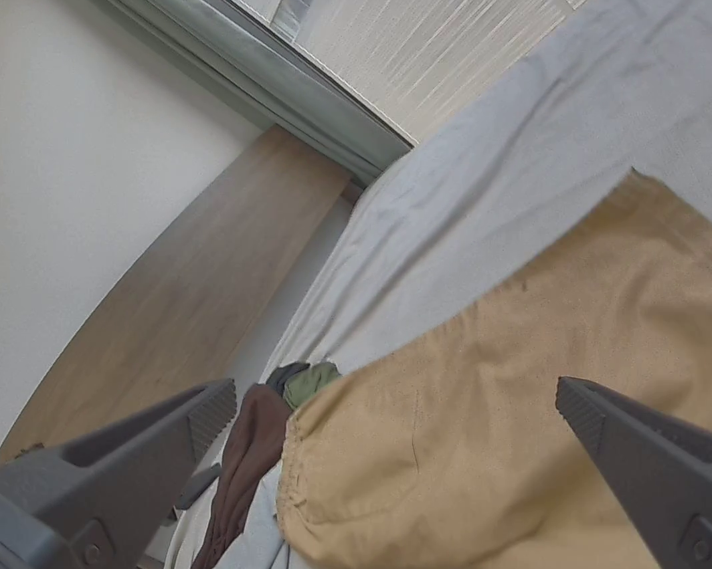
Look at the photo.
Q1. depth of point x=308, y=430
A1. It's 41.2 centimeters away.

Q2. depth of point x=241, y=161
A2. It's 118.9 centimeters away.

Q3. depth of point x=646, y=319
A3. It's 15.7 centimeters away.

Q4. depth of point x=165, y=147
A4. It's 112.6 centimeters away.

